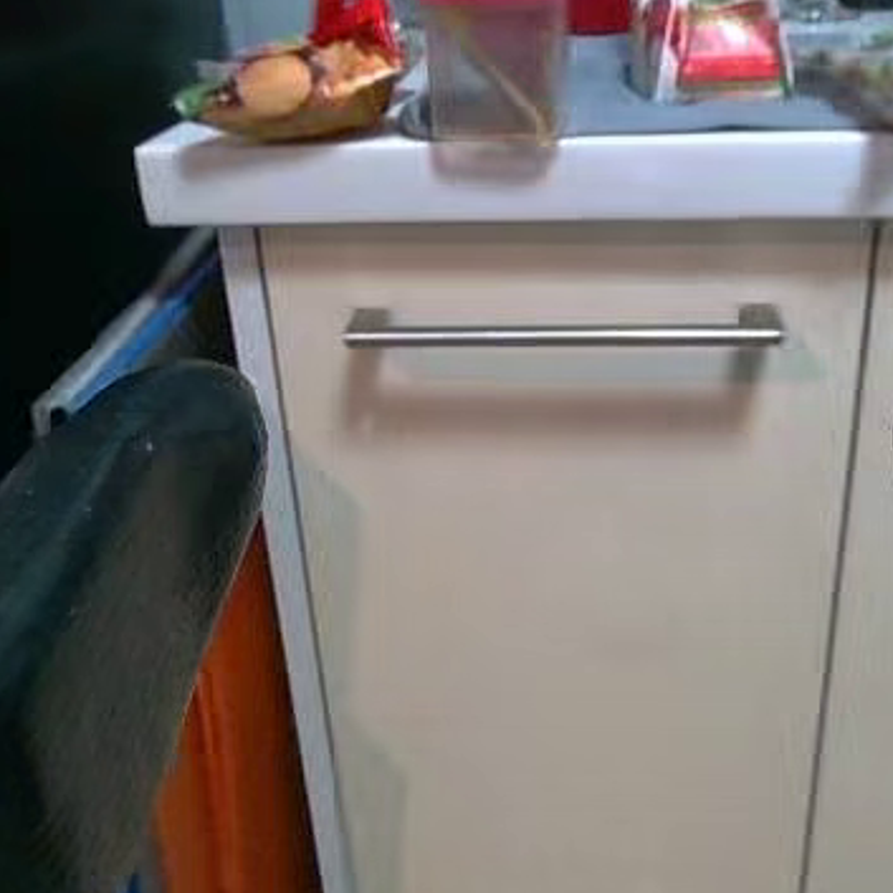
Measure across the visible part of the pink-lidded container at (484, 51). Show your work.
Real size ≈ 6.1 cm
Endpoints: (428, 51), (567, 51)
Size in pixels = 567 - 428 = 139 px
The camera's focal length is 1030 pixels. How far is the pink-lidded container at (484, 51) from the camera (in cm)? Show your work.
Distance from the camera = focal length × real size / size in pixels = 1030 × 6.1 / 139 = 45.2 cm
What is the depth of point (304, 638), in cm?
61.4
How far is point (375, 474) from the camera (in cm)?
57.2
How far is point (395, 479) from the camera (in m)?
0.57
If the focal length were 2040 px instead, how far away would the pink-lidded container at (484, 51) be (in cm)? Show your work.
Distance from the camera = focal length × real size / size in pixels = 2040 × 6.1 / 139 = 89.5 cm
